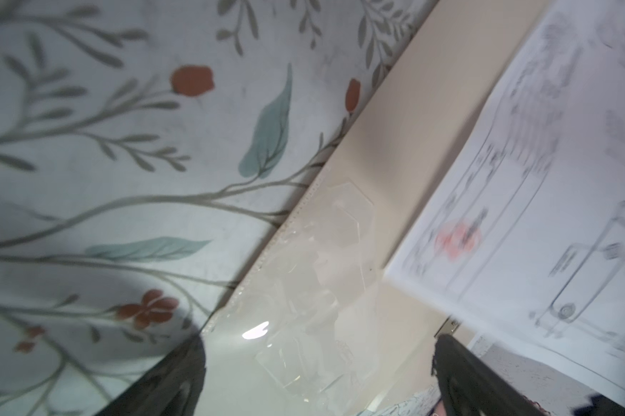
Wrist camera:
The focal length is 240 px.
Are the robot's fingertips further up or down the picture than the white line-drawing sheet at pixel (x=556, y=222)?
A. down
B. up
A
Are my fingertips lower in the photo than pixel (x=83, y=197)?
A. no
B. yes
B
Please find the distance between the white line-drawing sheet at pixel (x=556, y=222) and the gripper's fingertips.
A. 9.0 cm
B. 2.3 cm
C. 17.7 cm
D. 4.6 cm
C
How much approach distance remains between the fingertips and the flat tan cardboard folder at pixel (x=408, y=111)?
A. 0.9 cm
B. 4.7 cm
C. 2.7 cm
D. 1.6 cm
B
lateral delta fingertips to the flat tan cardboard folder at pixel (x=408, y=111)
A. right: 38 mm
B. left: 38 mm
A
